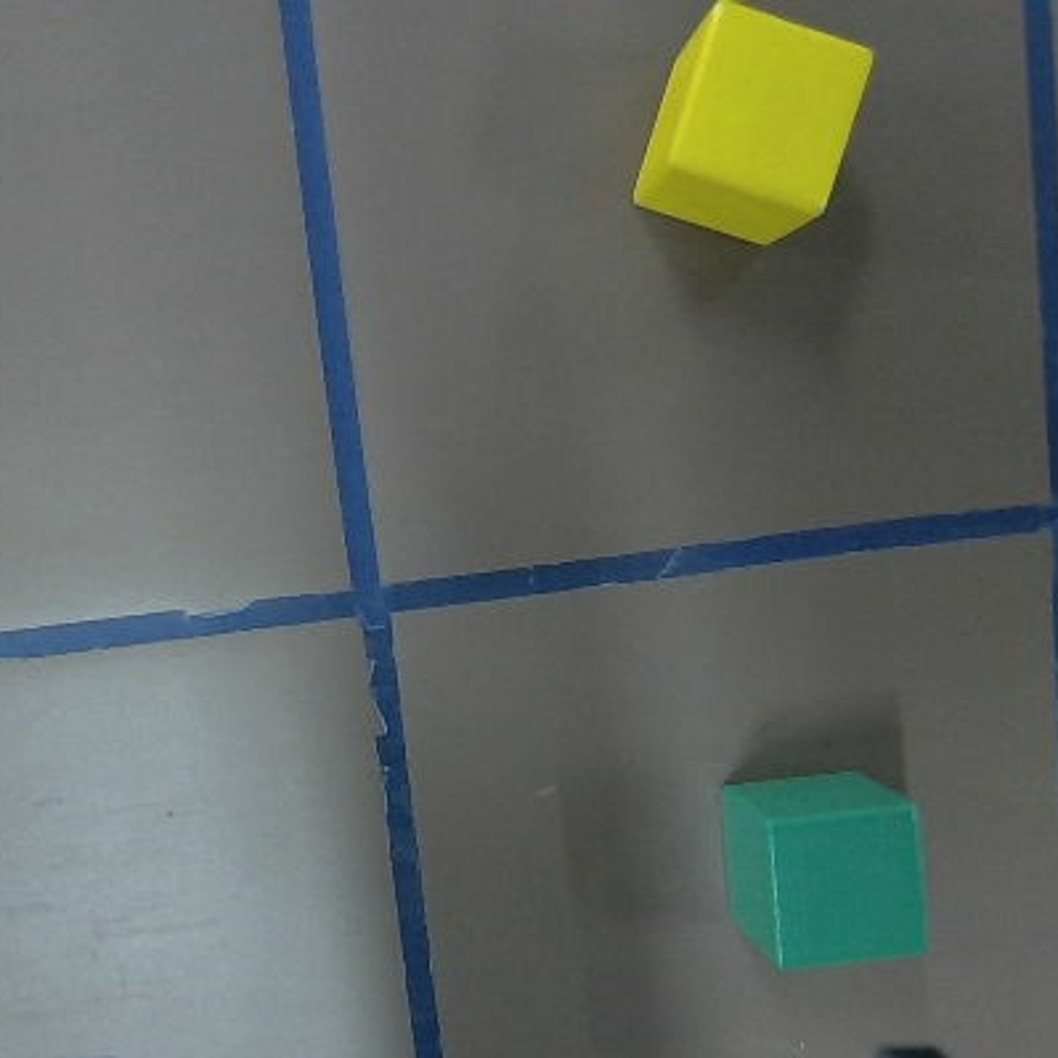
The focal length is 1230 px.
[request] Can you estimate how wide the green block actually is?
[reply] Probably around 6.6 cm.
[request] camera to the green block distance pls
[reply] 38.8 cm or so.
